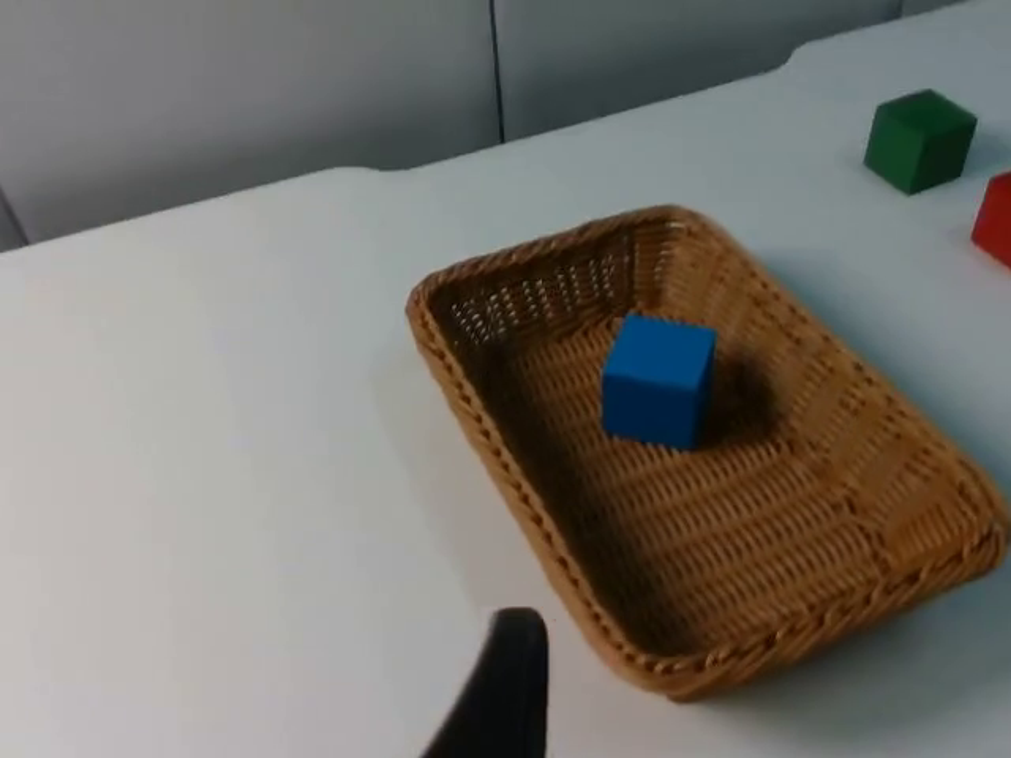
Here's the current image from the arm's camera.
The blue cube at pixel 659,381 — how wide is it in reality, in inches? Just the number. -> 2.2
Width across the green cube at pixel 920,141, please. Measure in inches. Just the number. -> 2.6
What depth would a depth sensor at the camera report for the green cube at pixel 920,141, in inches? Just the number. -> 26.9
distance the blue cube at pixel 659,381 and the green cube at pixel 920,141
Measure in inches. Just the number. -> 12.7
